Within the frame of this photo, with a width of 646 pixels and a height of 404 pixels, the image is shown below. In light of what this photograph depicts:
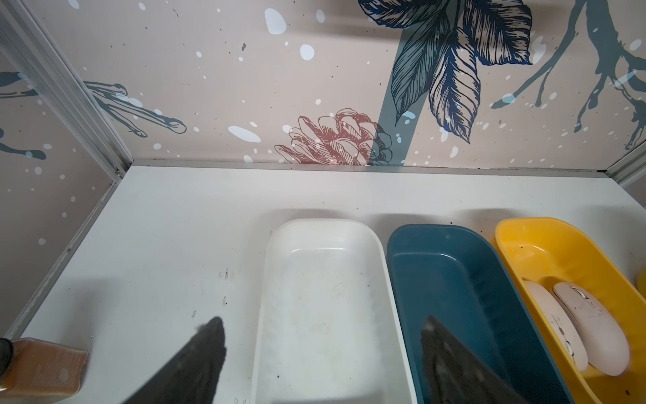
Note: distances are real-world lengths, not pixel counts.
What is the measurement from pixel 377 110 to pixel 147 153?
1.641 ft

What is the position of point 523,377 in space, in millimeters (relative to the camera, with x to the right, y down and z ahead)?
(247, 207, 277)

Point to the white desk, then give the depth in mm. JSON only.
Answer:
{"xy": [175, 228], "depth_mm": 388}

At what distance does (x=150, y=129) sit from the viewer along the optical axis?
1.500 feet

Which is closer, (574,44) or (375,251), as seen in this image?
(375,251)

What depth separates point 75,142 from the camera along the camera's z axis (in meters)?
0.411

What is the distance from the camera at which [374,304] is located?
1.065ft

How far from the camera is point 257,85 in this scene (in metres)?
0.410

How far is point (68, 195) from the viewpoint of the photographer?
0.402m

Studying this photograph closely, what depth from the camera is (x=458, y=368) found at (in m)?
0.071

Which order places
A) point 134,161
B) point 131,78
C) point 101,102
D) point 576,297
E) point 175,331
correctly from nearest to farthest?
point 175,331 → point 576,297 → point 131,78 → point 101,102 → point 134,161

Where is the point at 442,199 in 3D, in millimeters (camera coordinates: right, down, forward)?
(253, 4, 474)

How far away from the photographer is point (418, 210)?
1.480 feet

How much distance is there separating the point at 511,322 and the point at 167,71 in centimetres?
62.6

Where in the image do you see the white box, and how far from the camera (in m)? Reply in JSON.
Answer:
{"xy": [324, 224], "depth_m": 0.348}

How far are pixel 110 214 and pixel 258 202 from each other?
25.1 cm

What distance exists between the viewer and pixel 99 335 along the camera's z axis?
0.946 ft

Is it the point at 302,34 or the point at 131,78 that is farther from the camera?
the point at 131,78

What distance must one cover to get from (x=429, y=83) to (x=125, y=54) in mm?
521
